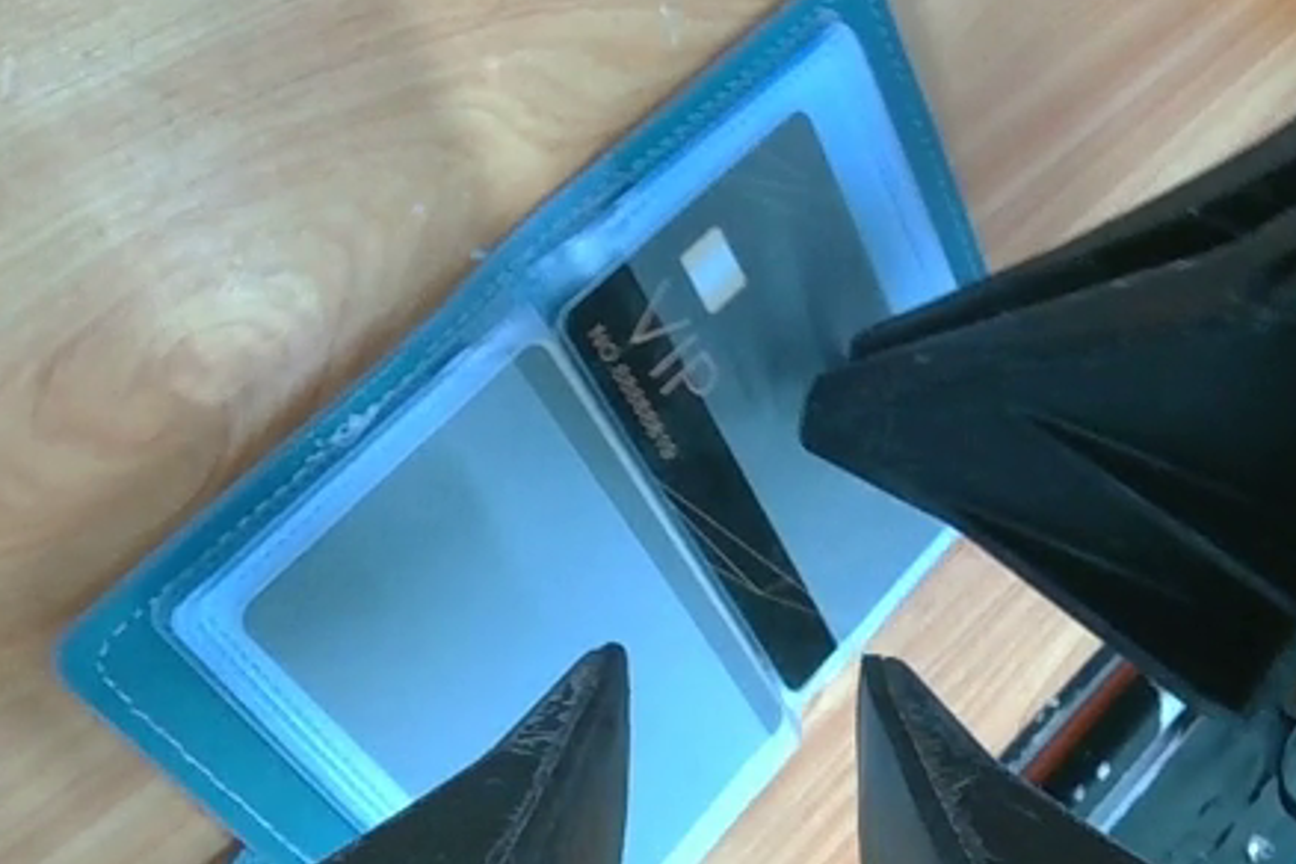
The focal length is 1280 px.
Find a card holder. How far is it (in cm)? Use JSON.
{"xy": [551, 492], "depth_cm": 18.3}
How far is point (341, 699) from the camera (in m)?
0.168
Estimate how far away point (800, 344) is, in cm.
20.9
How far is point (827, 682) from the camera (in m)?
0.247
